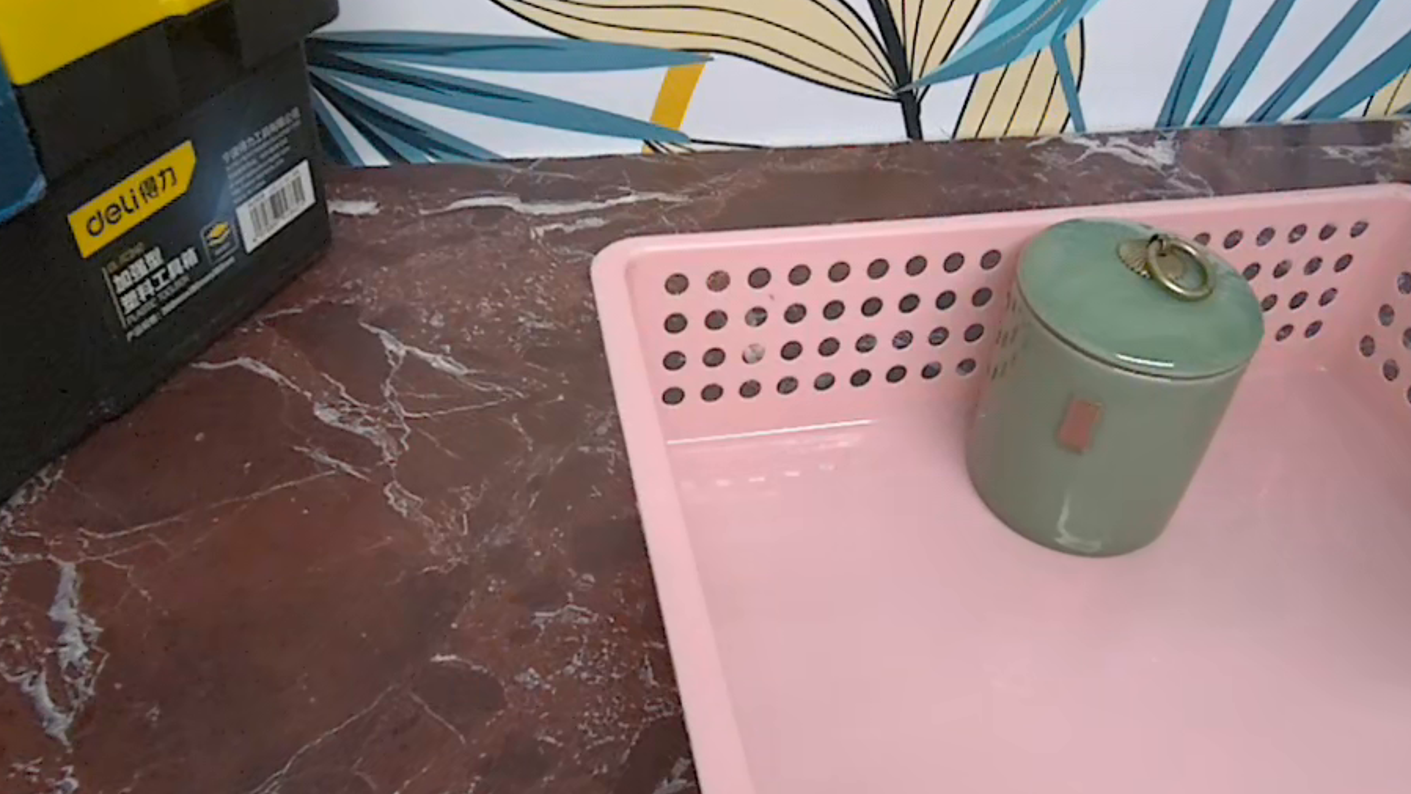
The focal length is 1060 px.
Input: How wide does the hand have to open to take the olive canister? Reply in plain English.
Output: Something like 7.5 cm.
Input: What would a ruler say the olive canister is, lengthwise? Reply in plain English.
Output: I'd guess 10.8 cm.
Input: Where along the depth axis is the olive canister, counting from the camera? Reply in plain English.
Output: Estimated at 32.9 cm.
